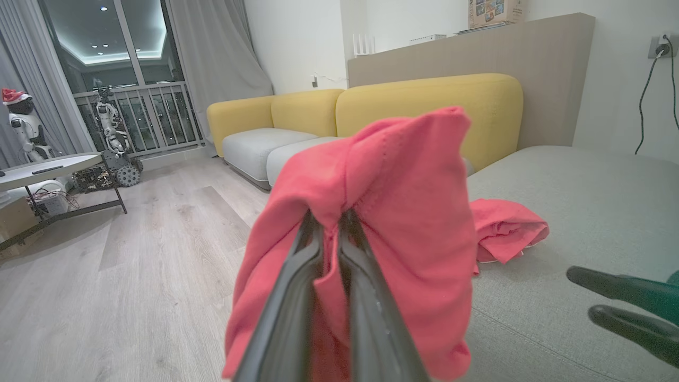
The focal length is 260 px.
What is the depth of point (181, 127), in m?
3.365
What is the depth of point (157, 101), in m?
3.160
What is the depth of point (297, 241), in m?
0.086
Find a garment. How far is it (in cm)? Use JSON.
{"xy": [512, 228], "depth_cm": 45.3}
